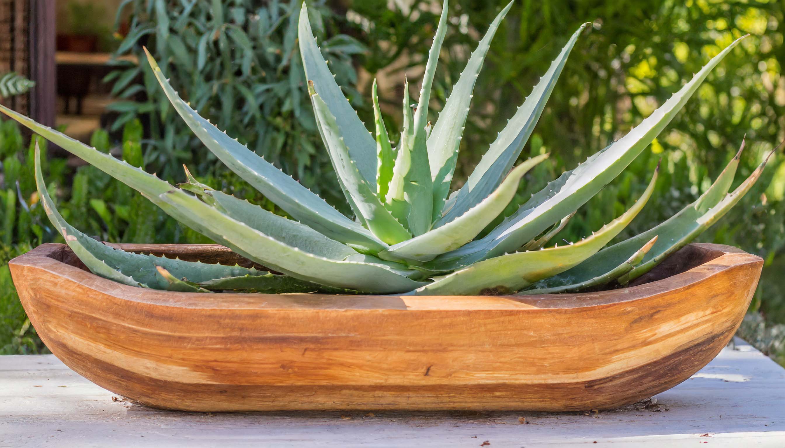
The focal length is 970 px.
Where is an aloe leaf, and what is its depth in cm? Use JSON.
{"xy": [239, 231], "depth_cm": 73.0}
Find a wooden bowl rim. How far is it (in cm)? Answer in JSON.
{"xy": [382, 304], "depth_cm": 74.8}
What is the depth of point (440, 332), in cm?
73.9
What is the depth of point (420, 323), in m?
0.737
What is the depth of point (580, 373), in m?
0.764
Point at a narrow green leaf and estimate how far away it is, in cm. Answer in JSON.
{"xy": [574, 182], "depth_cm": 83.9}
